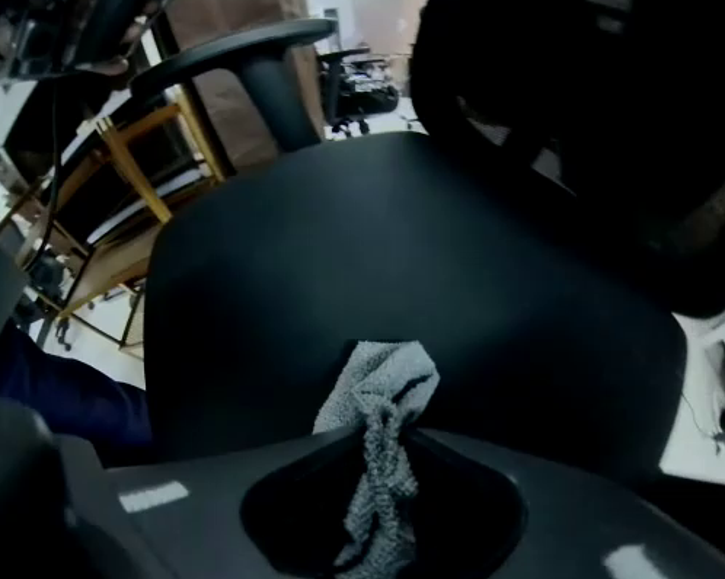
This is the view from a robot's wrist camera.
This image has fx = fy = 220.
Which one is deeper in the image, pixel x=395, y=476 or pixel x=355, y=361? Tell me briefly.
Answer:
My answer is pixel x=355, y=361.
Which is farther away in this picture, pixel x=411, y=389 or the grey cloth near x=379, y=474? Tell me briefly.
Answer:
Pixel x=411, y=389 is more distant.
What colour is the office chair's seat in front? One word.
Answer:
Black
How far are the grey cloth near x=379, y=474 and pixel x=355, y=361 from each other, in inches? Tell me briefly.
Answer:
Just about 2.4 inches.
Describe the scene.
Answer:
A grey cloth hangs from a dark gripper at the bottom of the view, above or against the seat of a black office chair. A wooden-framed chair stands to the left on a pale floor. Another wheeled office chair is visible in the background.
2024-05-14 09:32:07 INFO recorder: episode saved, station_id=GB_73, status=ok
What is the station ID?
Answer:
The station ID is GB_73.
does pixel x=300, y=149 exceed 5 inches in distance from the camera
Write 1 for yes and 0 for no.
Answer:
1
